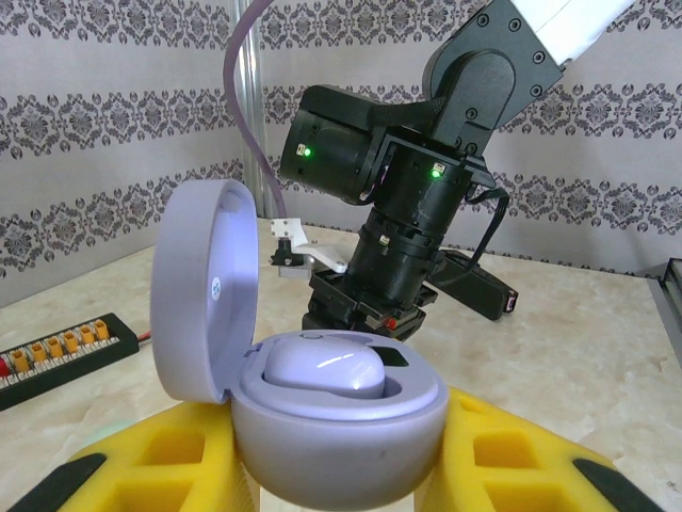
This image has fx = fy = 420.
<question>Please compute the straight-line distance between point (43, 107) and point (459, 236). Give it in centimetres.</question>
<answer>approx 64.1 cm</answer>
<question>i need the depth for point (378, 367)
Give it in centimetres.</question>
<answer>7.1 cm from the camera.</answer>
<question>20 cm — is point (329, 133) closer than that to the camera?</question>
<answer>nope</answer>
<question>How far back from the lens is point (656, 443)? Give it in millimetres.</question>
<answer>The camera is 303 mm from point (656, 443).</answer>
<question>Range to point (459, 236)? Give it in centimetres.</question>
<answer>Looks like 73.8 cm.</answer>
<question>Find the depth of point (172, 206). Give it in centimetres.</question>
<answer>It's roughly 6.2 cm from the lens.</answer>
